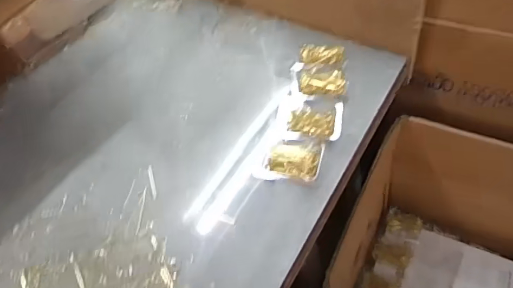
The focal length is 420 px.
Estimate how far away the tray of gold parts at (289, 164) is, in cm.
57.1
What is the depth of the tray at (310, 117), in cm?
61.5
